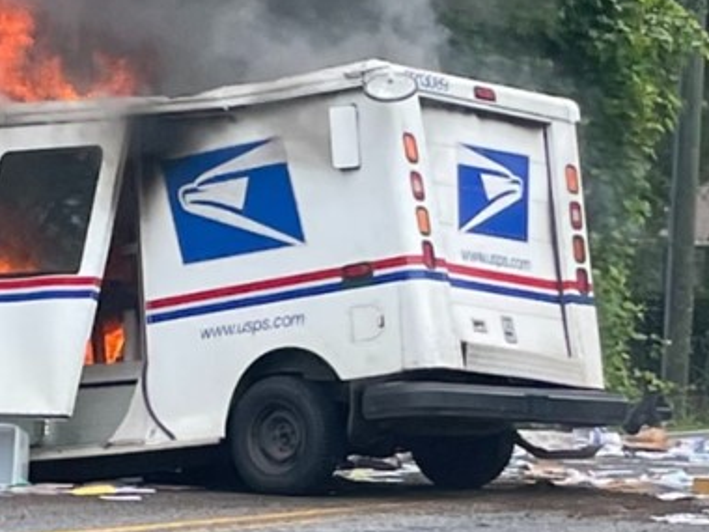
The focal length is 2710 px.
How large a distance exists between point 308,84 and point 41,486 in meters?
2.92

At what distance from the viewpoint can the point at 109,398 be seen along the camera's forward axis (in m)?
15.2

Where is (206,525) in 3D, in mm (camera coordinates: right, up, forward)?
(-706, -1235, 12876)

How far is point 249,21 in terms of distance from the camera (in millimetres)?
17030

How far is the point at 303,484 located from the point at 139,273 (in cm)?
159

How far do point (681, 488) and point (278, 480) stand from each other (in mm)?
2369

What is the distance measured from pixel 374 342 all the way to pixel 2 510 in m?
2.13

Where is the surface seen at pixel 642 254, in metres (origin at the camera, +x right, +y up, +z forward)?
(3.81, 0.15, 35.84)

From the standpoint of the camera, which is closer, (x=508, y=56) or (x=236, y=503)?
(x=236, y=503)

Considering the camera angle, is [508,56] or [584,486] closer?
[584,486]

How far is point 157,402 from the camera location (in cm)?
1501

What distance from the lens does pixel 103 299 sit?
1529 centimetres

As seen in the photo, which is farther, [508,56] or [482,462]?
[508,56]

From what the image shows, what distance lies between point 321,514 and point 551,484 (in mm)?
2638

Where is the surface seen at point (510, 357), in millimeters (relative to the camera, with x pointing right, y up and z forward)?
(843, -495, 14669)

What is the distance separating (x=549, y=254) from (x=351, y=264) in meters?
1.38

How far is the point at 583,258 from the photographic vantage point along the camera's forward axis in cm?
1532

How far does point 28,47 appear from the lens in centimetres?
1670

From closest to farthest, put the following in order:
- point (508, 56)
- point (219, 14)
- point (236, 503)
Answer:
point (236, 503) < point (219, 14) < point (508, 56)

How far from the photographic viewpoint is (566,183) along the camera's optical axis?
601 inches

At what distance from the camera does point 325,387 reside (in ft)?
47.7

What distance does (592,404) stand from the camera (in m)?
14.9

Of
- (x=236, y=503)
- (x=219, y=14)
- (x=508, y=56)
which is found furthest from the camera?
(x=508, y=56)
